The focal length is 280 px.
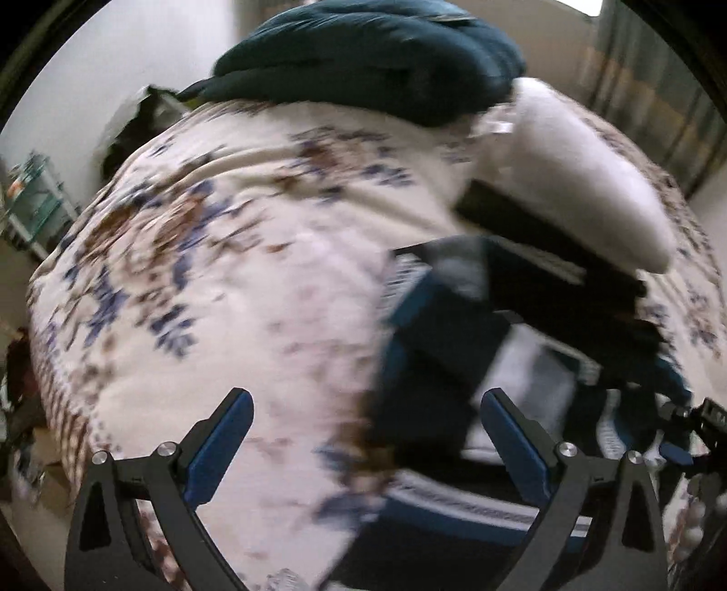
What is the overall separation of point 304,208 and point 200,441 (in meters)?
0.34

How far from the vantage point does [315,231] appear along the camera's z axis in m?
0.34

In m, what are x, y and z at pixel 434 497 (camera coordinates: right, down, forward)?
(0.061, 0.168, 0.199)

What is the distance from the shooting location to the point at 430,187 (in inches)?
15.45

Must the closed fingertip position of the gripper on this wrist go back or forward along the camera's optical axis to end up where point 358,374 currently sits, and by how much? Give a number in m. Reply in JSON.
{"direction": "forward", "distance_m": 0.128}

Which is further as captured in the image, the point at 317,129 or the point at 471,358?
the point at 317,129

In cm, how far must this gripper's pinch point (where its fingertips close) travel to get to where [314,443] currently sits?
13.5

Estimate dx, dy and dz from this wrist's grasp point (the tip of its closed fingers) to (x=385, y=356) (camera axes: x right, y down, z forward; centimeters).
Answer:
(1.9, 1.2, 13.6)

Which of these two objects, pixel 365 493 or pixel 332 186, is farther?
pixel 332 186

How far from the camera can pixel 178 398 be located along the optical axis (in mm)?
230

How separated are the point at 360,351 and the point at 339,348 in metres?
0.02

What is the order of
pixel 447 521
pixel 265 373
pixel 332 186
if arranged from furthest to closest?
1. pixel 332 186
2. pixel 265 373
3. pixel 447 521

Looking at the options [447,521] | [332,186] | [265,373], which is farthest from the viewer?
[332,186]

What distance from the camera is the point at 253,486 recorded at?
0.656 ft

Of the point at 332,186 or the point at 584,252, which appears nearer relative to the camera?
the point at 584,252

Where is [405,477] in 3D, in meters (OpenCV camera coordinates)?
(0.035, 0.149, 0.211)

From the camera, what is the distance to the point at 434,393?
24.2cm

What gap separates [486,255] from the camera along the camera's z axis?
31.4 centimetres

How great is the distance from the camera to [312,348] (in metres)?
0.27

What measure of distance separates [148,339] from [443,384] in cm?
33.4

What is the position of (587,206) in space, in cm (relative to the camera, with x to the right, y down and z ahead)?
(26.6, -12.2, 23.7)

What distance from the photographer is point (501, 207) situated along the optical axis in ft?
1.07

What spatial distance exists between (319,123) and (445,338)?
51.4 centimetres

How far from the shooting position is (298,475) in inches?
8.23

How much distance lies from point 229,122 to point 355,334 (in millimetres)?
653

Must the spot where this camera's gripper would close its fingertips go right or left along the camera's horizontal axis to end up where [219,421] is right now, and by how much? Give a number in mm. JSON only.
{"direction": "left", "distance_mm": 51}

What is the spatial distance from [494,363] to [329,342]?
16.3 centimetres
